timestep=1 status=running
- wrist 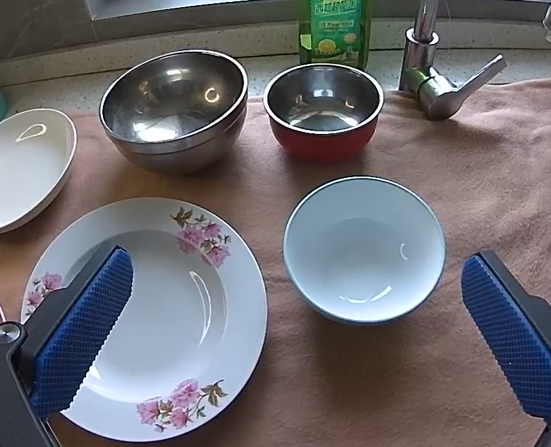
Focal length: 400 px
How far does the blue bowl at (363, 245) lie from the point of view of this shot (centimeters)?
Close to 29 cm.
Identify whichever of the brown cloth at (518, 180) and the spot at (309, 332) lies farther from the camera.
Farther: the brown cloth at (518, 180)
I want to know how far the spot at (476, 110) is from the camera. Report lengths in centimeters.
Maybe 37 cm.
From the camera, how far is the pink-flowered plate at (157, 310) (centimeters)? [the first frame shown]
I'd estimate 29 cm.
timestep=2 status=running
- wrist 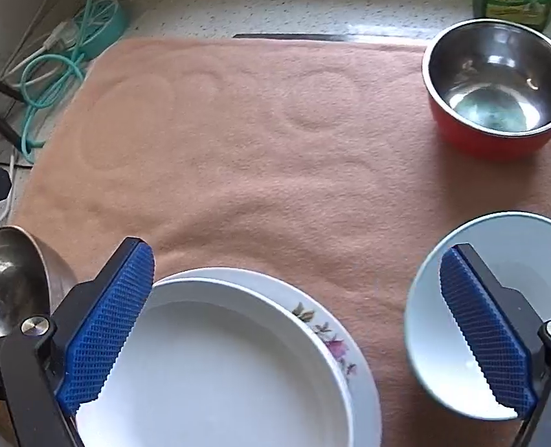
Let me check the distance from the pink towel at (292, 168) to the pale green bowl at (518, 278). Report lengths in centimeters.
Approximately 18 cm.
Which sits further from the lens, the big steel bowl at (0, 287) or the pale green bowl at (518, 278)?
The big steel bowl is more distant.
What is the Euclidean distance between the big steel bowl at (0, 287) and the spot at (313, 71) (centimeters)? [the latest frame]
That's roughly 35 cm.
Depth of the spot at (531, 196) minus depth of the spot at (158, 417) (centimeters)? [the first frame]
The gap is 7 cm.
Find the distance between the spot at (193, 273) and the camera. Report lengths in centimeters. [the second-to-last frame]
Its depth is about 30 cm.
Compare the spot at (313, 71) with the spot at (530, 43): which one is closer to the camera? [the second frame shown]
I'd say the spot at (530, 43).
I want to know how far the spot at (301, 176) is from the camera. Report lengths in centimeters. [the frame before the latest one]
35 cm from the camera.
